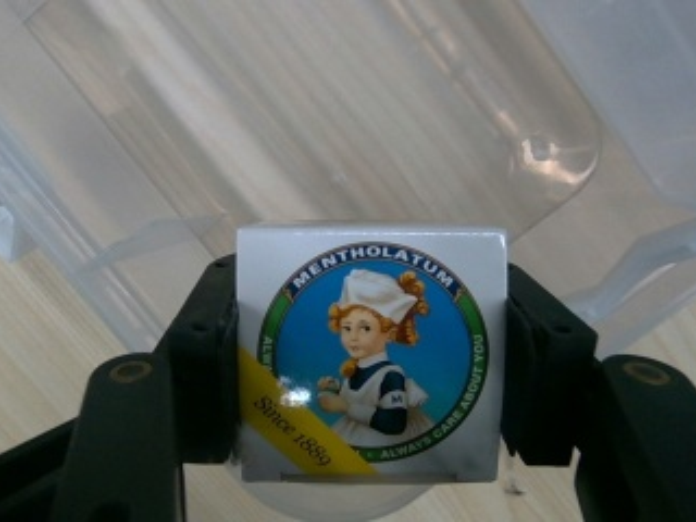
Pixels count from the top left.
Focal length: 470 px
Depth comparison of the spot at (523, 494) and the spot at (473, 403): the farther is the spot at (523, 494).
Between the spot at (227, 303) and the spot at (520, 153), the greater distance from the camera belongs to the spot at (520, 153).
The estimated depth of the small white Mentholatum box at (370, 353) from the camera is 8.1 cm.
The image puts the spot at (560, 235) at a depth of 22.8 cm.
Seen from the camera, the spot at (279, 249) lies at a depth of 8.1 cm.
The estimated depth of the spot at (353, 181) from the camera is 21.8 cm.
